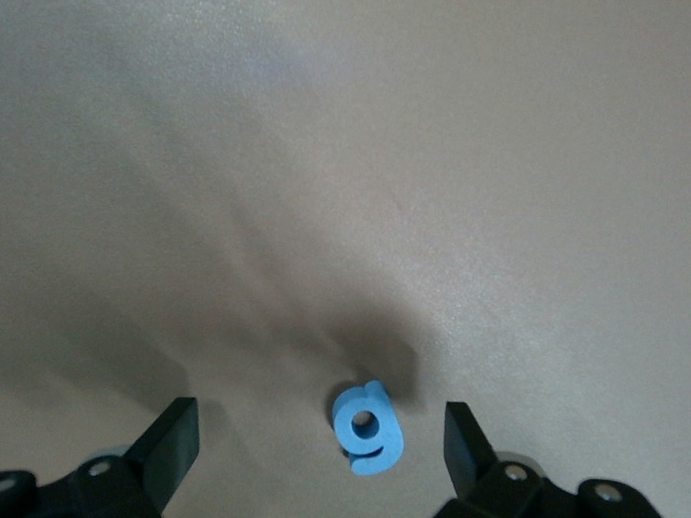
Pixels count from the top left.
[request] Check whether pixel 276,101 lies at a greater depth than pixel 576,281.
[reply] no
[request] Is pixel 554,386 nearer the camera than pixel 89,41, or is it the reverse?
[reply] pixel 89,41
[request] Could you estimate how far pixel 57,261 is from the camera? (Unit: m) Digits only.
[reply] 0.141
